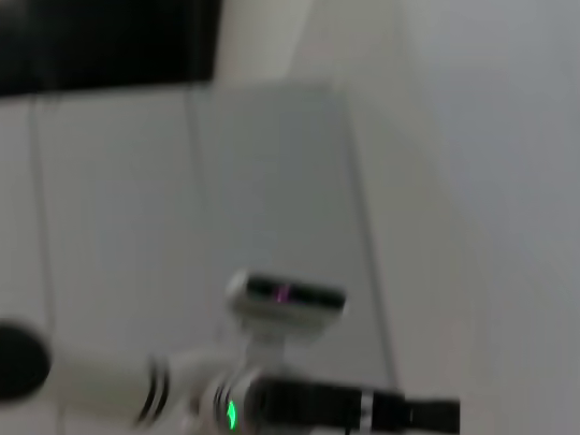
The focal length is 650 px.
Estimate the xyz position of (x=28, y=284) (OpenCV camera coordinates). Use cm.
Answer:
(-57.1, 14.6, 144.8)

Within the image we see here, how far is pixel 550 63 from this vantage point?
0.765 m

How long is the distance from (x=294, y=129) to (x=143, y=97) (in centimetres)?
35.0

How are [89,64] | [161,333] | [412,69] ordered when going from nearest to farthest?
[412,69] → [161,333] → [89,64]

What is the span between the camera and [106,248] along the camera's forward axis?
145.3 centimetres

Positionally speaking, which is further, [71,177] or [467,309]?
[71,177]

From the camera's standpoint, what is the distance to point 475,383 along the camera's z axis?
3.402 ft

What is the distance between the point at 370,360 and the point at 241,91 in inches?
26.30

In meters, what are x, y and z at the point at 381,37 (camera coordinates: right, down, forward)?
(0.176, -0.346, 1.258)

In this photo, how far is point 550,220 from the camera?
2.615ft

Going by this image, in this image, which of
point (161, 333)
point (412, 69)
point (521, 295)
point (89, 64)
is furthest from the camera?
point (89, 64)

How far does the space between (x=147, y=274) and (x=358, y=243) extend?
0.470 meters

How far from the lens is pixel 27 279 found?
1.450 metres

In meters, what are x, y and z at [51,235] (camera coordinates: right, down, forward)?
(-0.526, 0.041, 1.459)

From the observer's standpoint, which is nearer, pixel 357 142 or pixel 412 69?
pixel 412 69

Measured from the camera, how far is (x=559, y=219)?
0.780 metres

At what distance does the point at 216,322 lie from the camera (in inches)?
56.11

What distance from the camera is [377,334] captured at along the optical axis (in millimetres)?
1409

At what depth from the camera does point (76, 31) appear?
4637 mm

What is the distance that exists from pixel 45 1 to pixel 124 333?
387.6 centimetres

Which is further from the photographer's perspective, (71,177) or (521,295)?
(71,177)

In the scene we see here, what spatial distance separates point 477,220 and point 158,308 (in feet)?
2.488

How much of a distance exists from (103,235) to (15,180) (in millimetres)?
230
